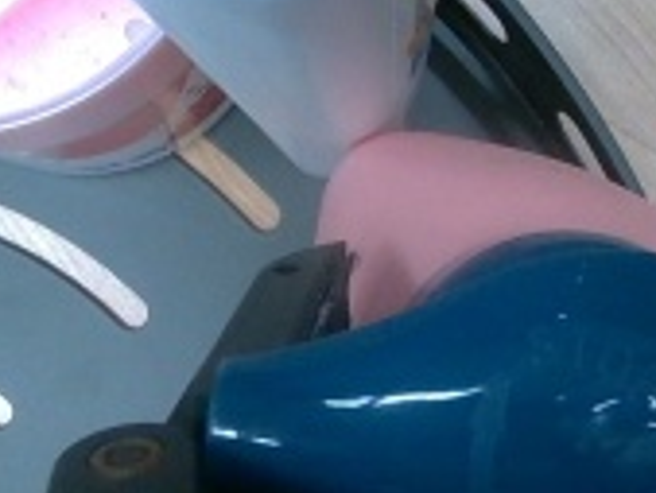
1. Is distance camera to the blue pear-shaped bulb seen at (533, 440) smaller than 9 cm?
yes
2. Give the 3D distance separating the blue pear-shaped bulb seen at (533, 440) and the spot at (1, 87).
~11.2 cm
3. which one is more distant the spot at (549, 91) or the spot at (296, 444)
The spot at (549, 91), by depth.
4. Looking at this photo, would you say the spot at (1, 87) is nearer to the camera than the spot at (588, 293)?
no
